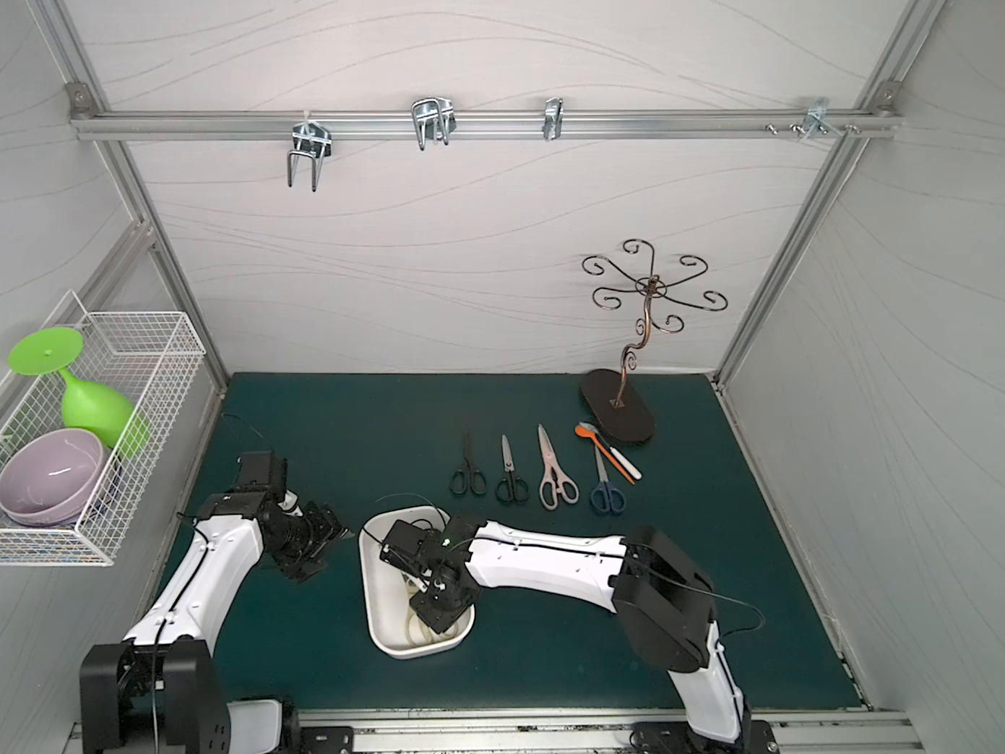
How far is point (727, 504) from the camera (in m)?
1.026
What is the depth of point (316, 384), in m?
1.239
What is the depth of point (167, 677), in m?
0.414
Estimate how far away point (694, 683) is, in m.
0.573
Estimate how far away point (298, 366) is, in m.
1.250
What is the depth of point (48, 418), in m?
0.695
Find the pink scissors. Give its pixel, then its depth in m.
(557, 486), 1.043 m
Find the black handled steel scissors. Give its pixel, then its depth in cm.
(513, 488), 103.8 cm
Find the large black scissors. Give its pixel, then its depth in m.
(471, 478), 1.060 m
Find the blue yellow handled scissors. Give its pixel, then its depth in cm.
(605, 497), 102.6 cm
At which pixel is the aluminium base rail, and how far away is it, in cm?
(536, 750), 76.9 cm
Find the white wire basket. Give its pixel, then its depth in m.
(58, 460), 0.626 m
